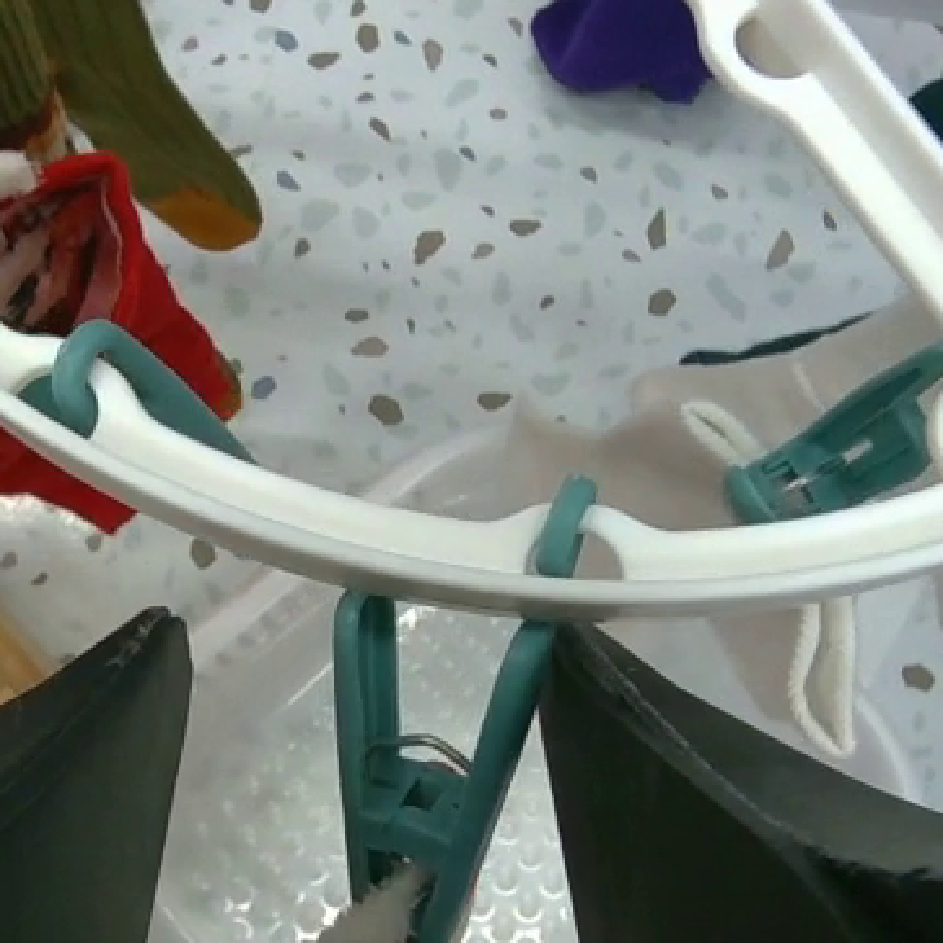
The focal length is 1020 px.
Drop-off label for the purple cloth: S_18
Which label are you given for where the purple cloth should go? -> The purple cloth should go to S_18.
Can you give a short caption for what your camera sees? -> A white plastic drying hanger with clips hangs above a speckled surface scattered with pieces of cloth.
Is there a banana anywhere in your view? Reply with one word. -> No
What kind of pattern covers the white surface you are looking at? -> It has a terrazzo-style pattern of scattered brown, grey and pale green chips.
